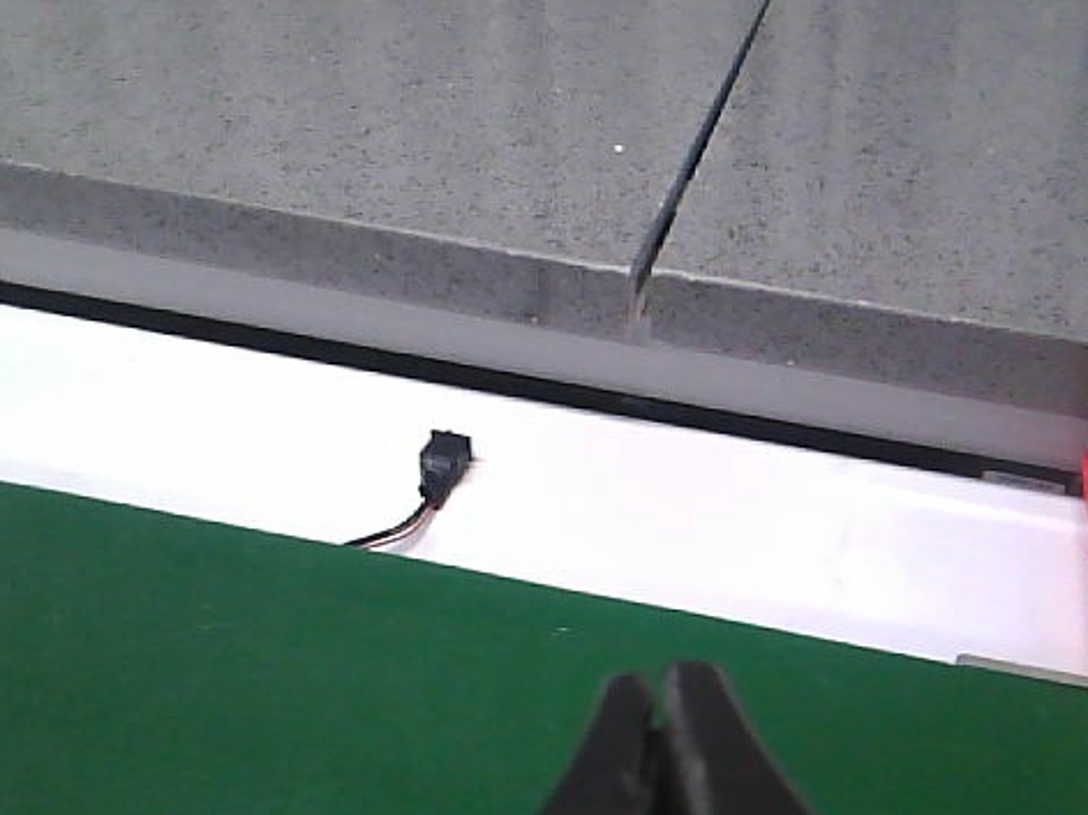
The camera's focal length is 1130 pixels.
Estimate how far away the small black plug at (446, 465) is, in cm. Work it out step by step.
Physical size ~ 3.3 cm
Edge pixels: (446, 432), (446, 499)
Size in the image = 499 - 432 = 67 px
Distance = focal length * physical size / size in the image = 1130 * 3.3 / 67 = 55.7 cm
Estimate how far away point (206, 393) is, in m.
0.58
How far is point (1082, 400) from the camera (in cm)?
50.2
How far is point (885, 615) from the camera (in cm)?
49.0
